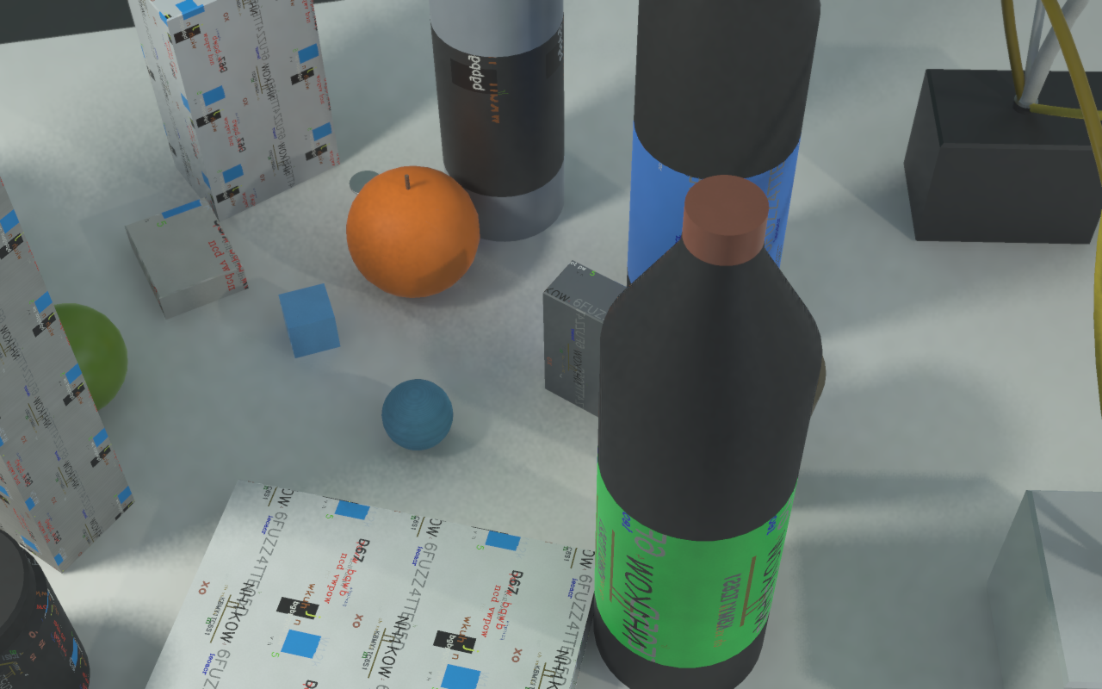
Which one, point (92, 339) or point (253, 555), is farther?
point (92, 339)

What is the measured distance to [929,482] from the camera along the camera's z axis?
0.831 metres

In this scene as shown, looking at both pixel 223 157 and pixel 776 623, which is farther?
pixel 223 157

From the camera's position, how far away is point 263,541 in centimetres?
78.2

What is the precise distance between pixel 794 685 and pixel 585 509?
0.484ft

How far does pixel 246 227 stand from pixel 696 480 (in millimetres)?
460

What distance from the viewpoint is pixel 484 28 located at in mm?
816

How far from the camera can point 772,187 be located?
30.65 inches

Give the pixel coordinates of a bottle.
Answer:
(699, 447)

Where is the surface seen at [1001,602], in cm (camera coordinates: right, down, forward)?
(22.8, 13.0, 75.9)

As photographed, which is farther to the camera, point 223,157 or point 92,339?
point 223,157

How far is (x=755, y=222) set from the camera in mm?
529

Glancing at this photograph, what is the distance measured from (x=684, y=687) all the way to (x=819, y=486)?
0.155 metres

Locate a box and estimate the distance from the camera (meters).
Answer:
[186,257], 0.914 meters

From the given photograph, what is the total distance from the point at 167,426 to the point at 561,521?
0.770 feet

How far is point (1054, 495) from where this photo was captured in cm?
71.6

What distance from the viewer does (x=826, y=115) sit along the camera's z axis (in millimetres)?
1017

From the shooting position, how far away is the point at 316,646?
744 millimetres

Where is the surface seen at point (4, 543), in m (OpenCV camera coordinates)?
(-0.251, 0.092, 0.691)
